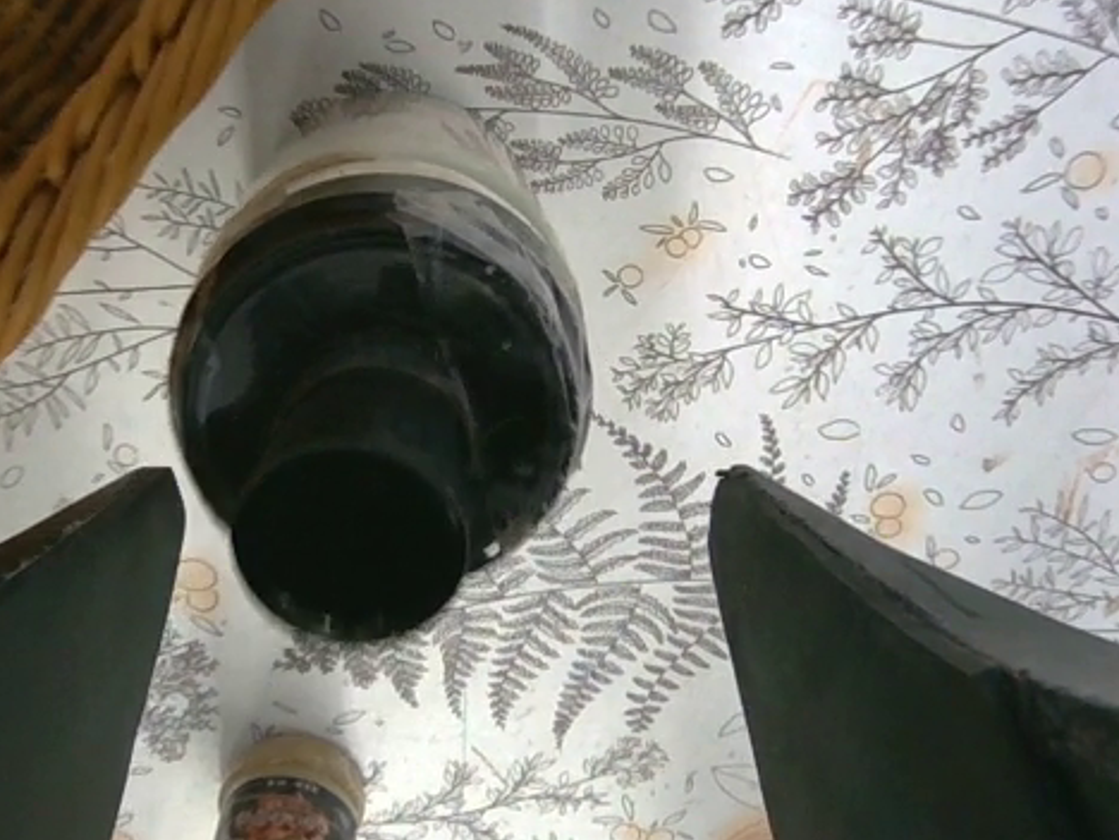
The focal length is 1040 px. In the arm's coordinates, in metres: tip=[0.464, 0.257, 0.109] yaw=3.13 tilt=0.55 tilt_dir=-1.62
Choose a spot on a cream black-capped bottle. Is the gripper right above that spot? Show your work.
Cream black-capped bottle: pixel (378, 391)
Where the gripper would land: (434, 291)
Offset right in the image: about -0.007 m
Offset up in the image: about 0.027 m (as if seen from straight overhead; perspective puts the point's pixel below the landing spot)
Image right, in the arm's axes = (cos(yaw), sin(yaw)) = (cos(3.13), sin(3.13)) = (-1.000, 0.012)
Image up, in the arm's axes = (-sin(yaw), cos(yaw)) = (-0.012, -1.000)
Move = offset right * image right + offset up * image up = -0.007 * (-1.000, 0.012) + 0.027 * (-0.012, -1.000) = (0.007, -0.027) m
Goal = tip + move = (0.464, 0.257) + (0.007, -0.027) = (0.471, 0.230) m
Length of the move = sqrt(0.007^2 + (-0.027)^2) = 0.028 m
Lined up (within 0.02 m)? 0.028 >= 0.02, so no
